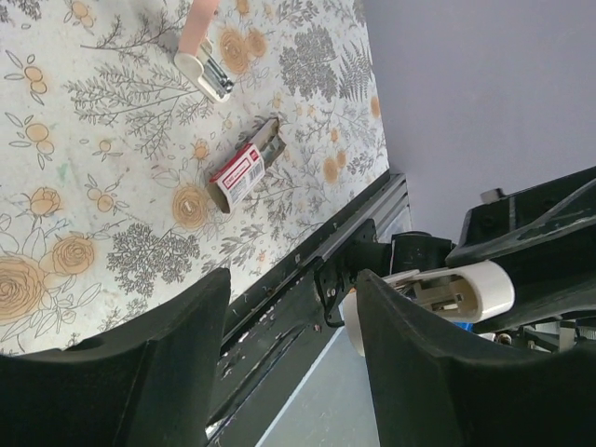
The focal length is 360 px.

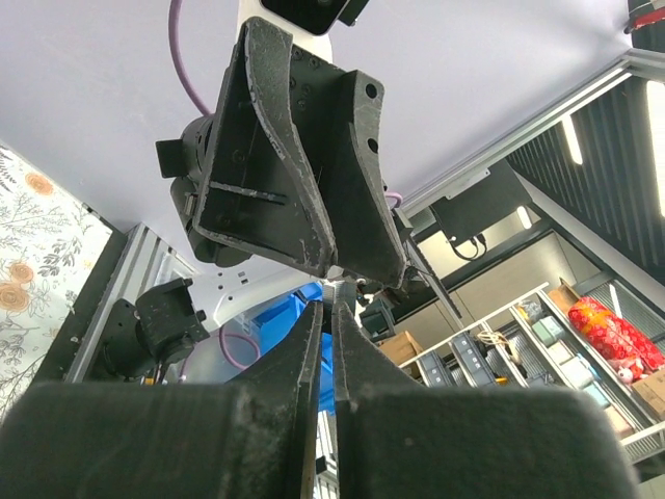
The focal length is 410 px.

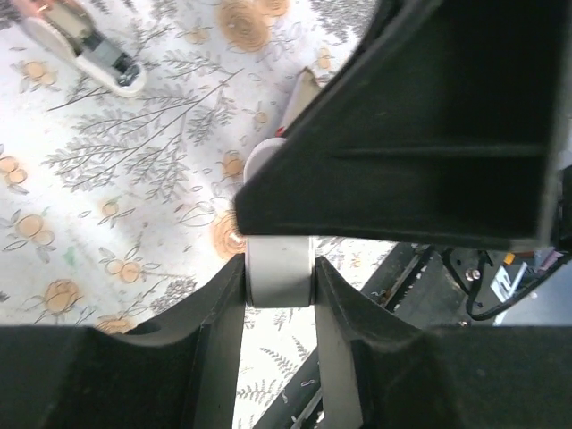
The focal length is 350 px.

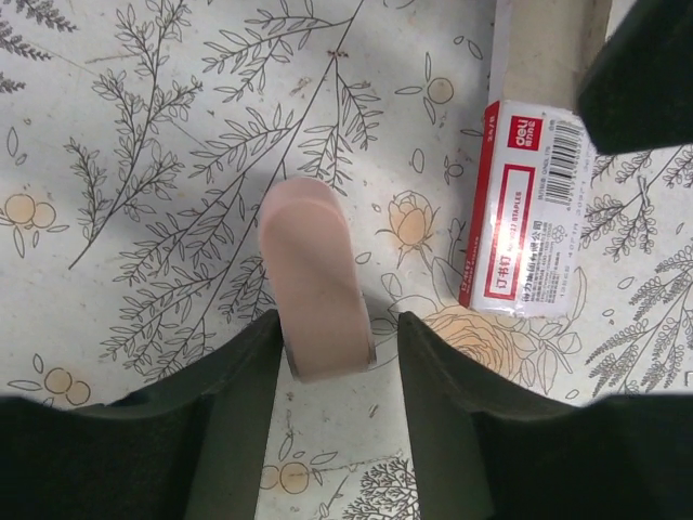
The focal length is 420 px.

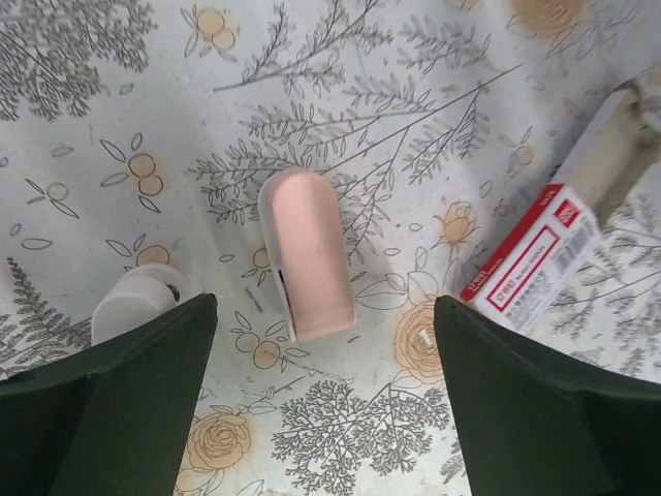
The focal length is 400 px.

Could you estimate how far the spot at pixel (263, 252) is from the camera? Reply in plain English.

I'd say 0.168 meters.

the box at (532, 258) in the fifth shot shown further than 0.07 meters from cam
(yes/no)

yes

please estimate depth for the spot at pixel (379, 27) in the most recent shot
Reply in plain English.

It's 0.168 meters away.

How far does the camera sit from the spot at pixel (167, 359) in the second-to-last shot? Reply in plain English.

It's 0.150 meters away.

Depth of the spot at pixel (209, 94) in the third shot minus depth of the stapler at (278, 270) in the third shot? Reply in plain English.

The gap is 0.139 meters.

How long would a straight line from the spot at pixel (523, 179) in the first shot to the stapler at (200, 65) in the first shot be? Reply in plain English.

Around 0.635 meters, point to point.

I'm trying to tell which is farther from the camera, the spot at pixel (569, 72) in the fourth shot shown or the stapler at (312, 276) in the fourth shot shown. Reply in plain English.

The spot at pixel (569, 72) in the fourth shot shown is the farther one.

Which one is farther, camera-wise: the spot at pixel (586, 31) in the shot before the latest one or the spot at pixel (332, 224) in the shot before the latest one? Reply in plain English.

That would be the spot at pixel (586, 31) in the shot before the latest one.

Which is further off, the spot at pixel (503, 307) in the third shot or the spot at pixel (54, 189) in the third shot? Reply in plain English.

The spot at pixel (503, 307) in the third shot is more distant.

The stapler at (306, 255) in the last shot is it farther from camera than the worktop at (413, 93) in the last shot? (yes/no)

no

